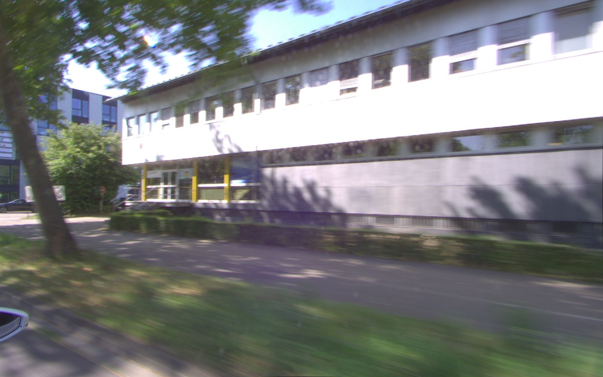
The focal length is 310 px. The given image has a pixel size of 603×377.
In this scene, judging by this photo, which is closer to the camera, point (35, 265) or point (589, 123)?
point (35, 265)

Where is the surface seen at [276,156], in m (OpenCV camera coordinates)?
(-1.57, -2.21, 19.07)

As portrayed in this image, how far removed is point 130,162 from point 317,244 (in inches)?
787

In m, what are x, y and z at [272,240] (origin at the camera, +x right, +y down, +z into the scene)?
(-0.94, 1.41, 9.87)

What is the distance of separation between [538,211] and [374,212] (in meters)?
5.63

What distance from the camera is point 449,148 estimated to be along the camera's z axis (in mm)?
11767

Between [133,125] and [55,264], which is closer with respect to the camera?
[55,264]

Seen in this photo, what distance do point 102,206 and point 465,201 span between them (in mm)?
29123

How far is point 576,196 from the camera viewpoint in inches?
381

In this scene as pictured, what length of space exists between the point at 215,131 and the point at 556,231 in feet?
53.8

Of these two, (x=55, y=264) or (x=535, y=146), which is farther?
(x=535, y=146)

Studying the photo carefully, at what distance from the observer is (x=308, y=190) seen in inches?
595

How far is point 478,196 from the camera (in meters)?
11.2

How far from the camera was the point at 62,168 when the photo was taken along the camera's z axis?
25177 millimetres

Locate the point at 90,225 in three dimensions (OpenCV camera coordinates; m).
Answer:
(-11.66, 1.65, 17.04)

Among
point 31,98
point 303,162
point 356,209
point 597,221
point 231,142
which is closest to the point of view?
point 31,98

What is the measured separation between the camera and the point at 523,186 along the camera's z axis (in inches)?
411

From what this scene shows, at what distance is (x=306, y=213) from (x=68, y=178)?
23.6 m

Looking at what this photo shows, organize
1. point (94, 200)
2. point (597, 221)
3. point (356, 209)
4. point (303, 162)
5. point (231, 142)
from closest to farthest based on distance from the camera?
point (597, 221), point (356, 209), point (303, 162), point (231, 142), point (94, 200)

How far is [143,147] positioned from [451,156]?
67.2ft

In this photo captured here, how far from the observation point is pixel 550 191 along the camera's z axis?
32.9ft

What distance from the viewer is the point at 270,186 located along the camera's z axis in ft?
53.9

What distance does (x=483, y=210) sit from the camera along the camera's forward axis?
36.3 feet
